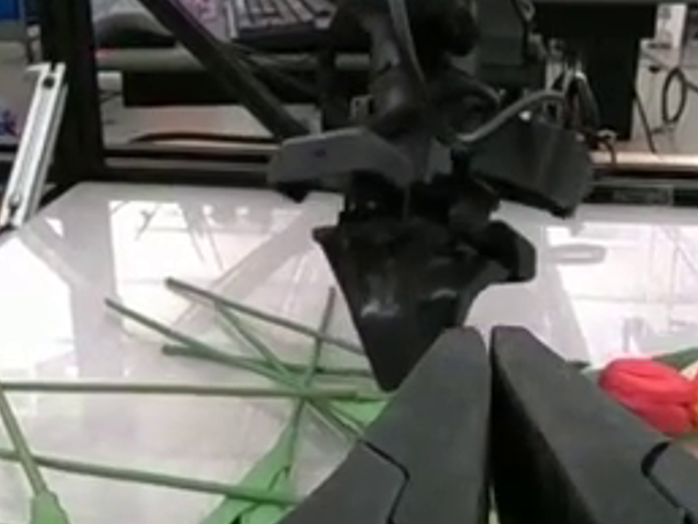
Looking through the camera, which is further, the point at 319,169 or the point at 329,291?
the point at 329,291

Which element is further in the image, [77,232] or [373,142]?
[77,232]

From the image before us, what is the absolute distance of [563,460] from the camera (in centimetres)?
7.1

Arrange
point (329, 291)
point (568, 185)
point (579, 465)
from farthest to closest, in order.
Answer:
point (329, 291) > point (568, 185) > point (579, 465)

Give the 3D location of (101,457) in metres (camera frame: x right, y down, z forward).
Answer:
(-0.113, 0.089, 0.416)

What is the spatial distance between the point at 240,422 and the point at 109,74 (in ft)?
2.44

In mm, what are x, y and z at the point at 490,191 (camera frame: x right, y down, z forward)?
(72, -36, 439)

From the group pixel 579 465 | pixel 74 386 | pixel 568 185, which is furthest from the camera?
pixel 74 386

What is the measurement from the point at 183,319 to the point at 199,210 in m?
0.21

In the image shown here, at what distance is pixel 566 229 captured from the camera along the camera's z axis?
2.302 ft

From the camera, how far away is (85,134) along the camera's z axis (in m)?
0.80

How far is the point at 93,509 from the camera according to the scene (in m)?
0.38

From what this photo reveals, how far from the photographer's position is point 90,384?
473mm

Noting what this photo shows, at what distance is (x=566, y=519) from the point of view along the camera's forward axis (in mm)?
71

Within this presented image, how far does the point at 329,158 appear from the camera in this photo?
37.1 centimetres

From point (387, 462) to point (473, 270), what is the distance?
1.264ft

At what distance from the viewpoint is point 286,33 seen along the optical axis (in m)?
1.09

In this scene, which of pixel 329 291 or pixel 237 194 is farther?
pixel 237 194

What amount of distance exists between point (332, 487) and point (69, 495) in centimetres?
35.2

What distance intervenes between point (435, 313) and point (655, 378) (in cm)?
11.0

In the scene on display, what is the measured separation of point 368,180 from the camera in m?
0.40

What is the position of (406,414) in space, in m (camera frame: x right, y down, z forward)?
(0.005, 0.014, 0.080)

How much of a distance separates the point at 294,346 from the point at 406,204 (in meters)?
0.15
